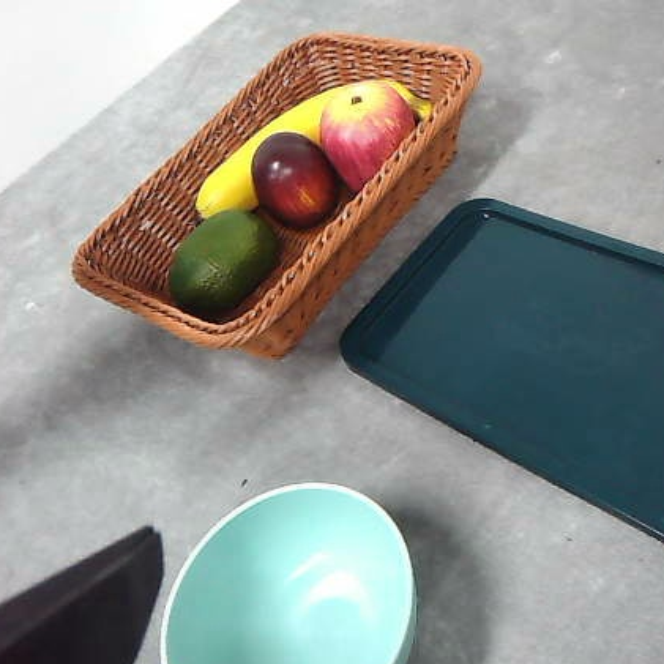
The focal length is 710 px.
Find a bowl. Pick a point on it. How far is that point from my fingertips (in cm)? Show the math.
Where the fingertips would meet: pixel (428, 547), depth ≈ 12.3 cm
Bowl: pixel (292, 615), depth ≈ 37.0 cm
Forward = object depth − fingertip depth = 37.0 − 12.3 = 24.7 cm
Right of the fingertips ≈ -6.8 cm
Down from the fingertips ≈ 9.5 cm
Straight-line distance = √(forward² + right² + down²) = √(24.7² + (-6.8)² + 9.5²) = 27.3 cm
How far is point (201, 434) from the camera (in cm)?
46.7
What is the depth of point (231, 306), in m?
0.504
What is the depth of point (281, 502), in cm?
35.7
